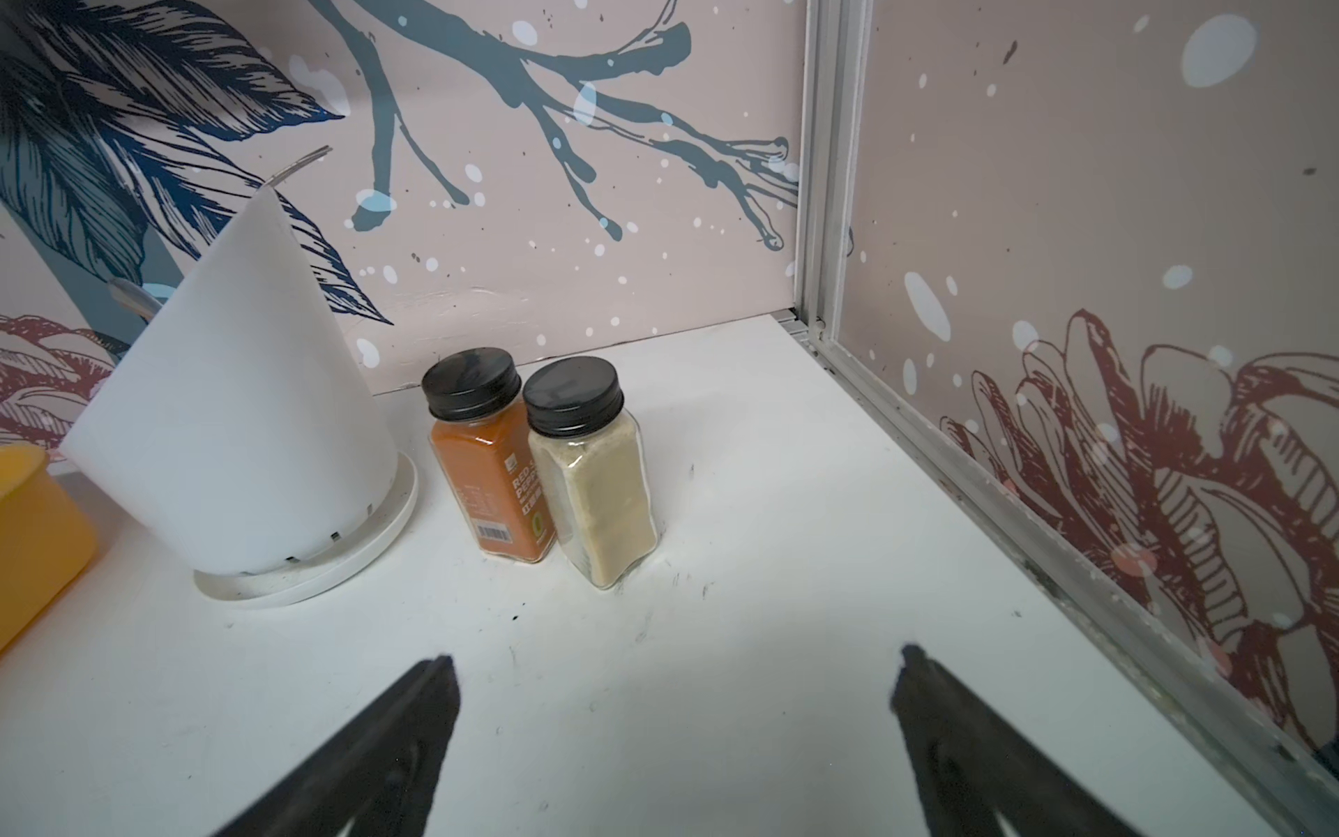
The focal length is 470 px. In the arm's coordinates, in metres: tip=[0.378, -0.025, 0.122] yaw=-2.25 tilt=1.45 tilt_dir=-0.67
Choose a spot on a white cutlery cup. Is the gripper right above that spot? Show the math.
White cutlery cup: pixel (238, 420)
Going straight down, the gripper lands: below the picture
Error right in the picture ≈ -0.205 m
Error up in the picture ≈ 0.129 m
Picture right, in the arm's axes = (cos(yaw), sin(yaw)) = (cos(-2.25), sin(-2.25)) = (-0.628, -0.778)
Picture up, in the arm's axes = (-sin(yaw), cos(yaw)) = (0.778, -0.628)
Move = error right × picture right + error up × picture up = -0.205 × (-0.628, -0.778) + 0.129 × (0.778, -0.628) = (0.229, 0.078) m
New position = tip + move = (0.378, -0.025) + (0.229, 0.078) = (0.607, 0.053) m
Length of the move = √(0.229² + 0.078²) = 0.242 m
Lined up (within 0.02 m)? 0.242 ≥ 0.02, so no
